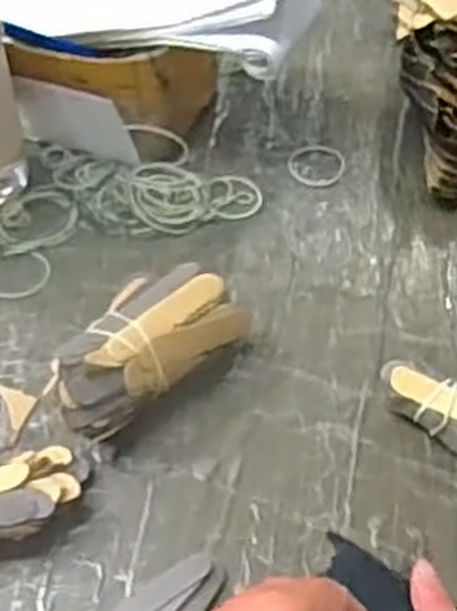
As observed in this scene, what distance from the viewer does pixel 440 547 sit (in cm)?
48.3

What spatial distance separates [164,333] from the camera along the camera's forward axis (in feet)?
1.719

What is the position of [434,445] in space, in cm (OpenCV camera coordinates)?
(11.8, 8.1, 52.4)

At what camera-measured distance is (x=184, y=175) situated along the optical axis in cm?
65.5

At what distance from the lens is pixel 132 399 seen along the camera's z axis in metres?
0.512

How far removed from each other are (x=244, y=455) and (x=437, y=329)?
15.3 centimetres

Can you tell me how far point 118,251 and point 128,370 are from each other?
5.25 inches

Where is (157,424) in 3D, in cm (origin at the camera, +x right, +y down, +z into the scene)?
(-4.0, 6.9, 54.1)

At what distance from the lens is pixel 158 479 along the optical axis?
0.516m

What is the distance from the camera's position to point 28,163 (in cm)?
66.8

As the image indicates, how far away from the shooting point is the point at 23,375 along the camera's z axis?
1.844 ft

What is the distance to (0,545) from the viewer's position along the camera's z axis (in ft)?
1.604

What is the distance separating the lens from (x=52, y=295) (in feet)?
1.984

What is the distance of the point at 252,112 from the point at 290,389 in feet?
0.820

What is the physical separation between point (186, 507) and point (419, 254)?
0.240 m

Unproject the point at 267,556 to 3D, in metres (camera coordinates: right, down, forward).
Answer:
(0.020, 0.132, 0.483)

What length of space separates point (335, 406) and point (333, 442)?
25mm
